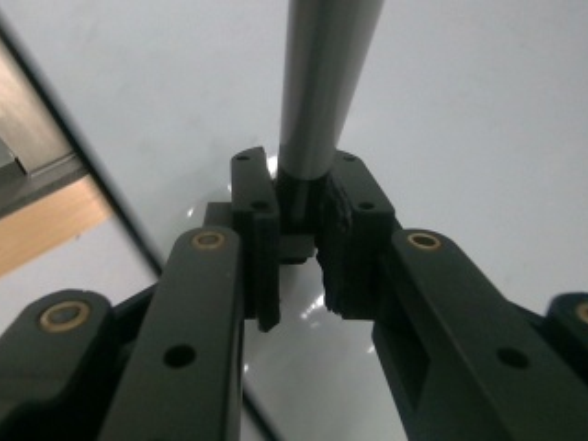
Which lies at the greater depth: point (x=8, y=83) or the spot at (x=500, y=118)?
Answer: Seen from the camera, of point (x=8, y=83) and the spot at (x=500, y=118) the further one is point (x=8, y=83).
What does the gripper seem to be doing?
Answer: Holding something between its fingers.
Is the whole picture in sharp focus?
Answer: No, the picture is somewhat soft, and parts of it look blurry.
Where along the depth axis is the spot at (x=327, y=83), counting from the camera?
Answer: Relative to the camera, the spot at (x=327, y=83) sits at a depth of 2.9 inches.
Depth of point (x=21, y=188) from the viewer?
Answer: Point (x=21, y=188) is at a depth of 48.7 inches.
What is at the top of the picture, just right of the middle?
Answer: It is a smooth grey rod-shaped object with a dark lower end.
